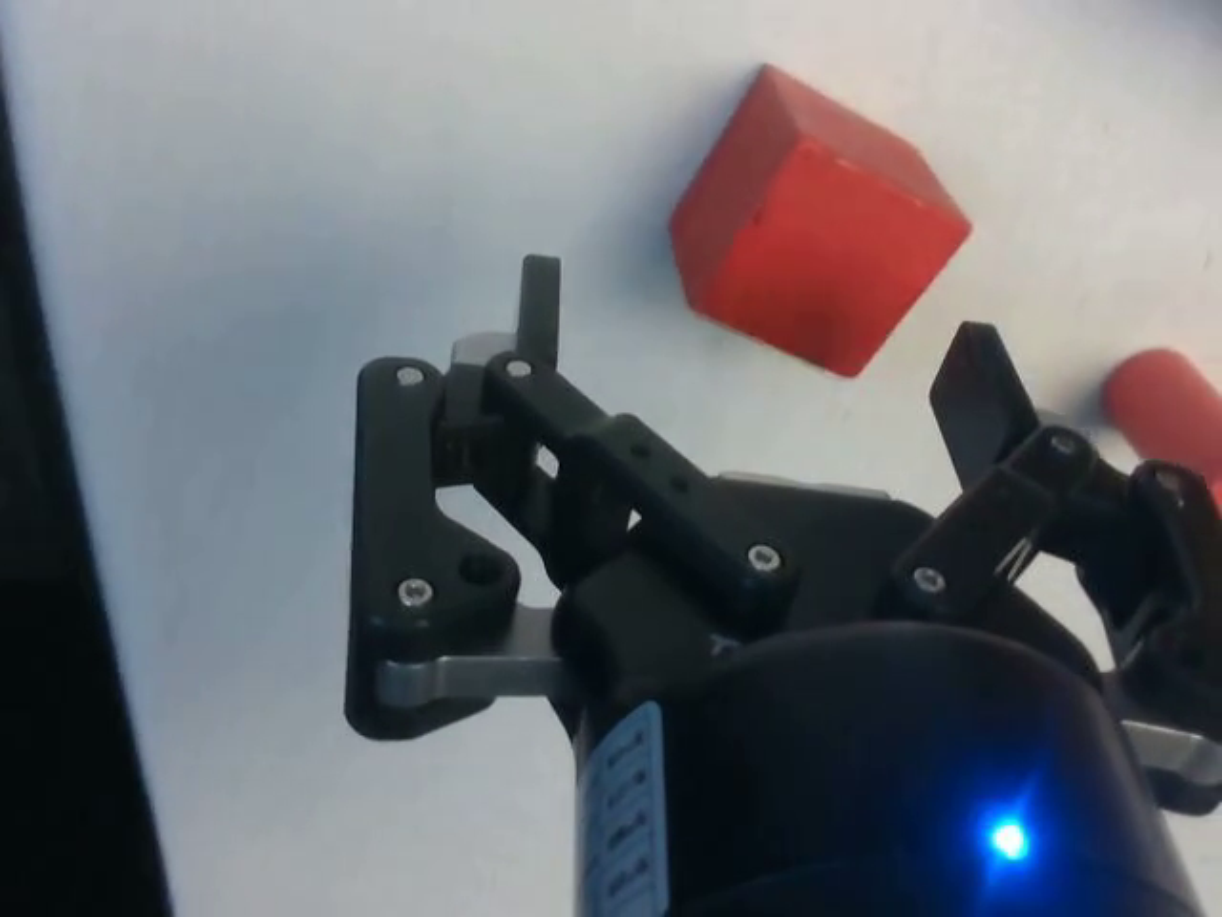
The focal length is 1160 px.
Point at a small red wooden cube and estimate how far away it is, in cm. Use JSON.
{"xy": [818, 216], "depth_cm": 26.5}
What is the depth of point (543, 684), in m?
0.147
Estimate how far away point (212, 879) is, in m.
0.484
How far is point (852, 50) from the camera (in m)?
0.293
